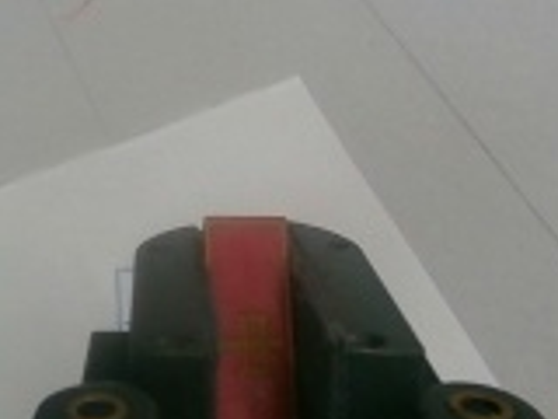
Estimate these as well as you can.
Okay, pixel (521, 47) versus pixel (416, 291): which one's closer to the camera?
pixel (416, 291)
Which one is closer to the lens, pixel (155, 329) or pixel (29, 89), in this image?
pixel (155, 329)
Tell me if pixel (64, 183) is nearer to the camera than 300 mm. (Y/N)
Y
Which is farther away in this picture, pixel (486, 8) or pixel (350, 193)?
pixel (486, 8)
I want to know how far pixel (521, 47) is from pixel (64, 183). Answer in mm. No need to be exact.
140
